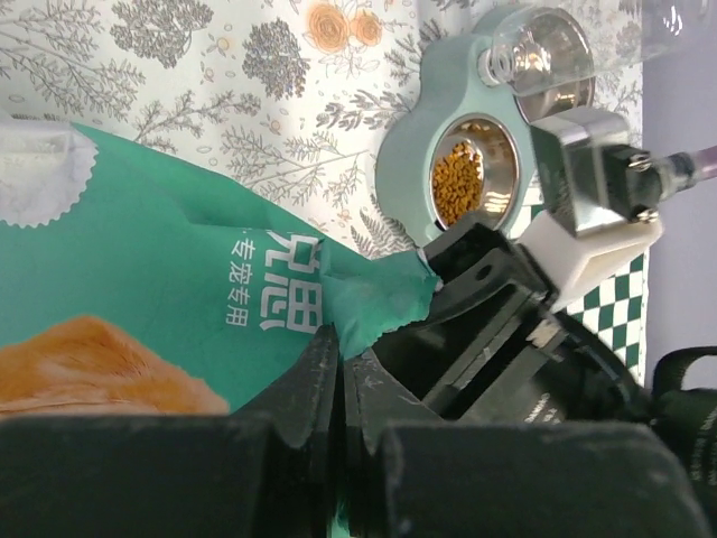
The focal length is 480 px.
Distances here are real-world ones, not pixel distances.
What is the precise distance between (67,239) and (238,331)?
0.069 meters

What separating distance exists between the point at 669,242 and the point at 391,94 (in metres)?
0.534

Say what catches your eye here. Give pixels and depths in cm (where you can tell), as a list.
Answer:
- clear bottle (565, 46)
- pet food (456, 185): 48.4 cm
- teal feeder (406, 168): 43.7 cm
- teal bag (94, 258): 16.2 cm

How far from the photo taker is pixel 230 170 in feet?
1.265

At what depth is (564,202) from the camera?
0.178 m

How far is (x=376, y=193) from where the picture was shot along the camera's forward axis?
462 millimetres

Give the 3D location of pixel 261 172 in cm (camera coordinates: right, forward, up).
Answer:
(-8.1, 40.0, 8.1)

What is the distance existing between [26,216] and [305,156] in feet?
0.906

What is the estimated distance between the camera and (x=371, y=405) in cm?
8.3

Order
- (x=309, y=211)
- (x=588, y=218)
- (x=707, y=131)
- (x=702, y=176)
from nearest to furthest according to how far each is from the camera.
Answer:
(x=702, y=176)
(x=588, y=218)
(x=309, y=211)
(x=707, y=131)

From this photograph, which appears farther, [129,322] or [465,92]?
[465,92]

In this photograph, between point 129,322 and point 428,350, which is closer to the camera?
point 129,322

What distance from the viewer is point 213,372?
0.156 meters

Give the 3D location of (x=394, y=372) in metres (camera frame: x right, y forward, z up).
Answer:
(0.014, 0.189, -0.041)

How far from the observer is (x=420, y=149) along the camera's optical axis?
0.431 metres

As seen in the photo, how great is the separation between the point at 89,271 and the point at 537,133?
6.75 inches

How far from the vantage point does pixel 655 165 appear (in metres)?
0.156

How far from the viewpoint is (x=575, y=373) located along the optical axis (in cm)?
19.6
